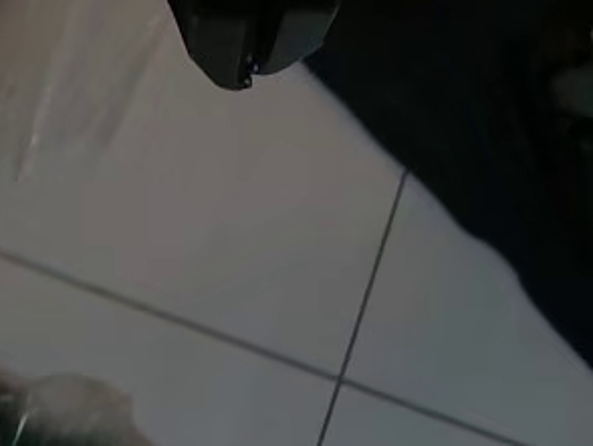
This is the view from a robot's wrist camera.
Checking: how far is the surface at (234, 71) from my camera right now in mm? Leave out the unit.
92
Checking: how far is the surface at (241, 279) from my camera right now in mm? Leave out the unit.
678
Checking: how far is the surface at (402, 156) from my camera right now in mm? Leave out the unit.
671
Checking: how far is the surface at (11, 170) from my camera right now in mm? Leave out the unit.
696
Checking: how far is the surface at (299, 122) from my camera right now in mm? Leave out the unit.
687
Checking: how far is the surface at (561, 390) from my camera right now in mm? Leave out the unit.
651
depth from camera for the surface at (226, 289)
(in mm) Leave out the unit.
678
